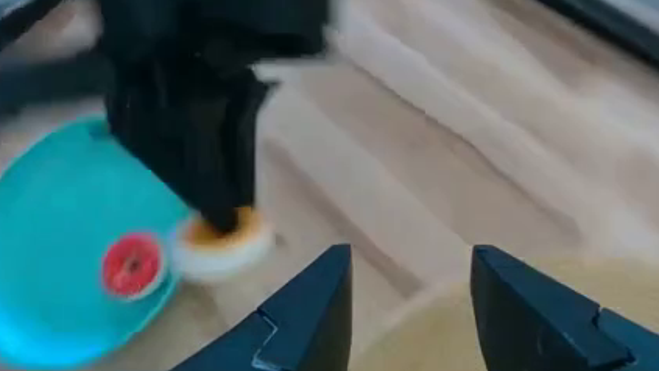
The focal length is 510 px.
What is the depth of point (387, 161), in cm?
37.3
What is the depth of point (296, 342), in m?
0.065
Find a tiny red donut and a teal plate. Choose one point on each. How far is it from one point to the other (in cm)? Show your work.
Tiny red donut: at (134, 256), depth: about 36.5 cm
Teal plate: at (75, 195), depth: about 41.5 cm
Gap across the image: about 8.4 cm
Depth gap = 41.5 - 36.5 = 5.0 cm
Total distance = sqrt(gap across the image^2 + depth gap^2) = sqrt(8.4^2 + 5.0^2) = 9.8 cm
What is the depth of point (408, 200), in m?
0.358
